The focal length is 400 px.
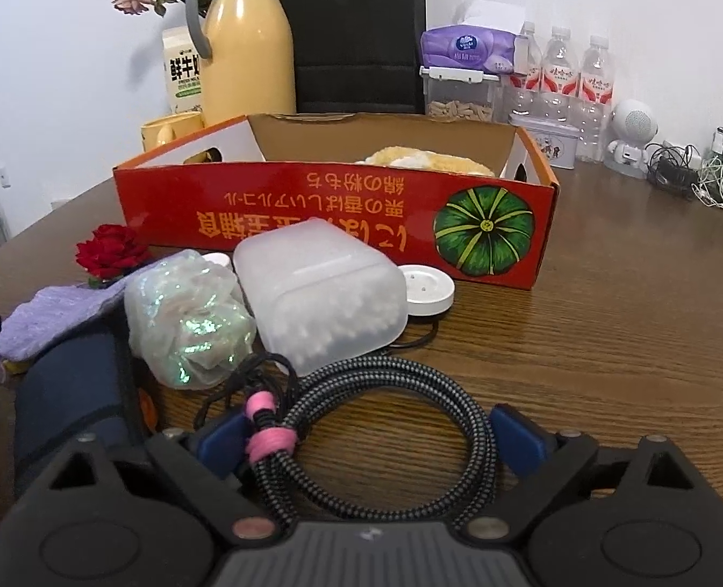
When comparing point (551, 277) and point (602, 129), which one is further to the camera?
point (602, 129)

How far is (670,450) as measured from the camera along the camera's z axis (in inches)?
2.62

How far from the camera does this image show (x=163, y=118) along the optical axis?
1.757 feet

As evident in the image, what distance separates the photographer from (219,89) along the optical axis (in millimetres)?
474

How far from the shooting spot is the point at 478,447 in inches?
4.82

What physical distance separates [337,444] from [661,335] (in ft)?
0.687

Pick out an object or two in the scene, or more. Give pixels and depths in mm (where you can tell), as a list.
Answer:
- white disc (428, 289): 213 mm
- coiled braided cable (387, 379)
- shimmery plastic bag (188, 314): 152 mm

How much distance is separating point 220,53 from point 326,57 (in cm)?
18.3

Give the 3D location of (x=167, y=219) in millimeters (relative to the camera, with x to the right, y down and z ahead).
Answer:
(-152, -59, 285)

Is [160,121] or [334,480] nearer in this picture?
[334,480]

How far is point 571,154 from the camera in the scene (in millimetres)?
507

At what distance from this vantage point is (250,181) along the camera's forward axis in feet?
0.810

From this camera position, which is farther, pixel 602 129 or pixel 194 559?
pixel 602 129

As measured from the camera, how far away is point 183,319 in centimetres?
15.1

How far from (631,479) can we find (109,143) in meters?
1.197

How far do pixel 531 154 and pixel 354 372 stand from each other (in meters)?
0.234

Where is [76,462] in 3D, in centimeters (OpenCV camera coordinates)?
(-6.4, 3.6, 6.6)

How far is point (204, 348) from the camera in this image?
155 mm
